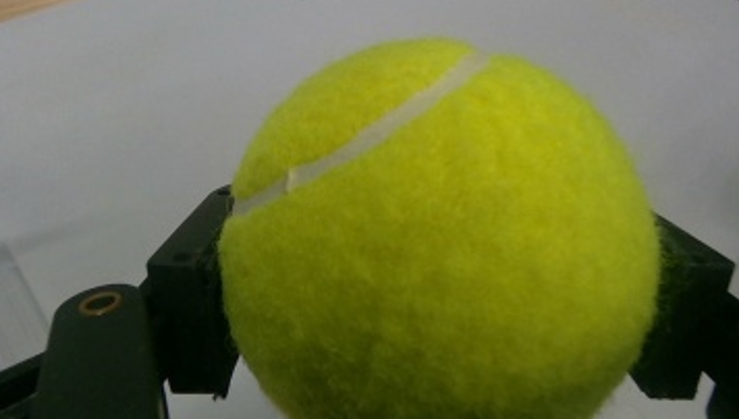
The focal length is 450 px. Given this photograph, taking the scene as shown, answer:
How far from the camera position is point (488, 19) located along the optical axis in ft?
1.037

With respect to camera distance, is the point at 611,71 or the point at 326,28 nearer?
the point at 326,28

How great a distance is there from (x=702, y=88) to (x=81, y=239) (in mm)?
430

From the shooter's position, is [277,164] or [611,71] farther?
[611,71]

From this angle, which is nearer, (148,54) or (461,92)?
(461,92)

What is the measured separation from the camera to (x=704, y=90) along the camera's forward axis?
1.143 ft

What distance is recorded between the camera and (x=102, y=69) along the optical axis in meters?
0.231

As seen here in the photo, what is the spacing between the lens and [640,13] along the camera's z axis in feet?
1.187

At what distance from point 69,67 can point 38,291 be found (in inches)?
4.53

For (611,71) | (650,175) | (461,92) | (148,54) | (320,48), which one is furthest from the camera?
(611,71)

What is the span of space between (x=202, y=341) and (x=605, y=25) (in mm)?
381

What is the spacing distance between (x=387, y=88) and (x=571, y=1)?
0.370 metres

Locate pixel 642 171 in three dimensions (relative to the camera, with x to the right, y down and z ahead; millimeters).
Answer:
(184, -26, 303)

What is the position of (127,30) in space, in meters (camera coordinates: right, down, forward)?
(-0.132, -0.098, 0.242)

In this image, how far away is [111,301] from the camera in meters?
0.070

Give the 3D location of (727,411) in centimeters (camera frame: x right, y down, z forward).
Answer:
(5.4, 3.0, 6.8)

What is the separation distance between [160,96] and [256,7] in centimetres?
8.2

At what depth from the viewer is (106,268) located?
0.200 metres

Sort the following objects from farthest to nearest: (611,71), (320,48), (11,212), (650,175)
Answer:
(611,71) → (650,175) → (320,48) → (11,212)

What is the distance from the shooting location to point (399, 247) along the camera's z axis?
3.9 cm

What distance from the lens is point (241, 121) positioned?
0.241 meters

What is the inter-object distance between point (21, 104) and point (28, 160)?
0.031 m

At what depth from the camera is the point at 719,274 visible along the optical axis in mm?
70
